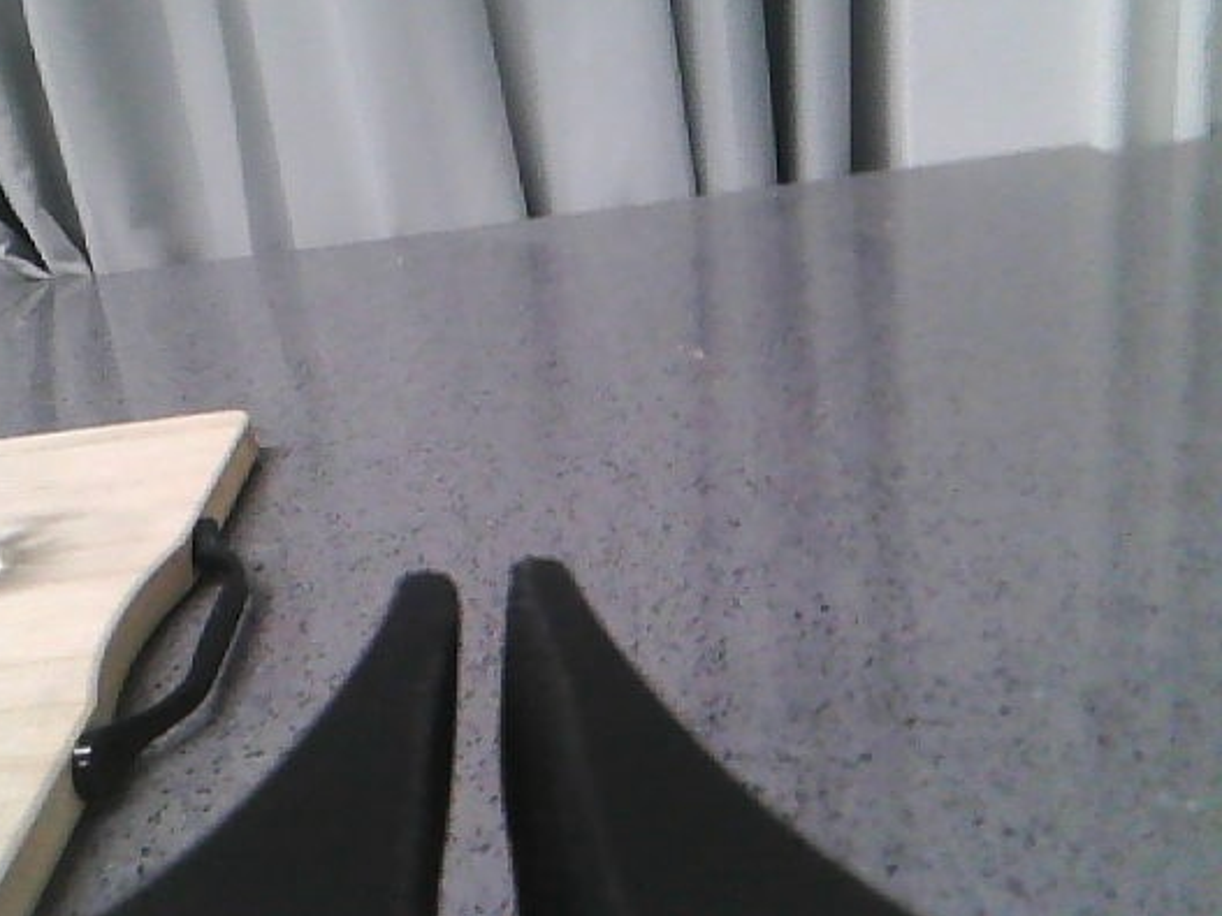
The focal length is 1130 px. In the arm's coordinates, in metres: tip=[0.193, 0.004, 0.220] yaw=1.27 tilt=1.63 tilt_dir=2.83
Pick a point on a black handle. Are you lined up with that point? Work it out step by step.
Black handle: at (103, 752)
Going straight down, the gripper lands at: (497, 648)
Gap right in the picture ≈ -0.103 m
Gap up in the picture ≈ 0.121 m (measured in the arm's xy plane; from this camera angle, the point appears below the landing spot)
Picture right, in the arm's axes = (cos(yaw), sin(yaw)) = (cos(1.27), sin(1.27)) = (0.296, 0.955)
Picture up, in the arm's axes = (-sin(yaw), cos(yaw)) = (-0.955, 0.296)
Move = gap right × picture right + gap up × picture up = -0.103 × (0.296, 0.955) + 0.121 × (-0.955, 0.296) = (-0.146, -0.063) m
New position = tip + move = (0.193, 0.004) + (-0.146, -0.063) = (0.047, -0.059) m
Distance to move = √((-0.146)² + (-0.063)²) = 0.159 m
Lined up (within 0.02 m)? 0.159 ≥ 0.02, so no
